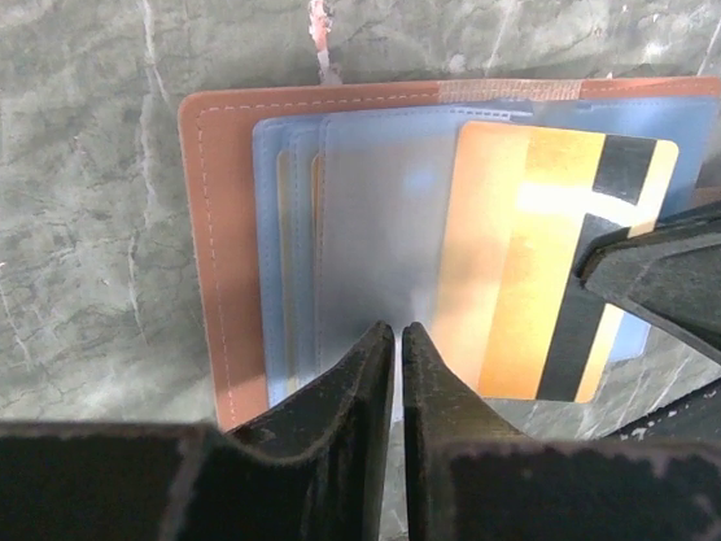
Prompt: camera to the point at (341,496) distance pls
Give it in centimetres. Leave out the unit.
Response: 6.5

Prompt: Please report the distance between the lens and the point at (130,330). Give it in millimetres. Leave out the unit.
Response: 135

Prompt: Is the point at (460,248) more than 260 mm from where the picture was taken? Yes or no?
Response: No.

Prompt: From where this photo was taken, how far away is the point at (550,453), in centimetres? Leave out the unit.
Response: 3.3

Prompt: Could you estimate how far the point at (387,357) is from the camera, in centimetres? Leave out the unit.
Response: 13.0

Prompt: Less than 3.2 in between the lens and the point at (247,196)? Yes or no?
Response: No.

